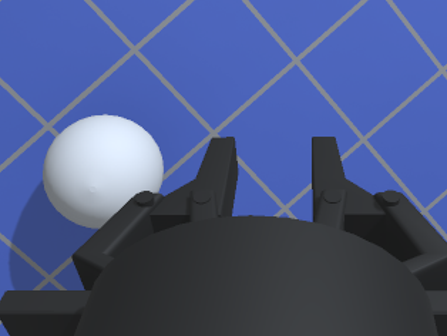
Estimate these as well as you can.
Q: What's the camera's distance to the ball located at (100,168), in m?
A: 0.186
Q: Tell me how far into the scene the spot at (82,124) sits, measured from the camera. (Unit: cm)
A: 19.6
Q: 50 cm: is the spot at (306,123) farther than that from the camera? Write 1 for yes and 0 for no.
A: 0
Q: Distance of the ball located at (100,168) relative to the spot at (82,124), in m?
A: 0.021
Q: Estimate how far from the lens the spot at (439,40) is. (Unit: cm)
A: 21.6
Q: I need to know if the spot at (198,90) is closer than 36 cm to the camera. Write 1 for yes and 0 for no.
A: 1
